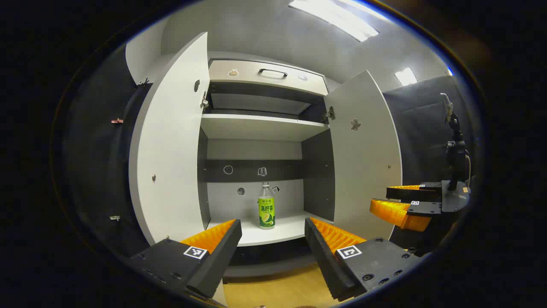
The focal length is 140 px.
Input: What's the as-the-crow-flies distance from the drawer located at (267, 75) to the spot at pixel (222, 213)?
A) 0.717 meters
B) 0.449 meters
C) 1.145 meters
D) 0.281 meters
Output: A
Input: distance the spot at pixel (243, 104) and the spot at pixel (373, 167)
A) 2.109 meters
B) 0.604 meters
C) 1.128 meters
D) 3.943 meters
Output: B
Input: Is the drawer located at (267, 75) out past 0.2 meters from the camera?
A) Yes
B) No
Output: A
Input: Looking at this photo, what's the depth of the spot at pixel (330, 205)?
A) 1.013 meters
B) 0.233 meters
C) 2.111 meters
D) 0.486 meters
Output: D
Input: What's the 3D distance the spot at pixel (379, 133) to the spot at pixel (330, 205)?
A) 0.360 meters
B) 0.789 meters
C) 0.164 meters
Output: A
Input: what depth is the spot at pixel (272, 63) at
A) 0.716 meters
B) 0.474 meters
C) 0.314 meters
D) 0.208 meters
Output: B
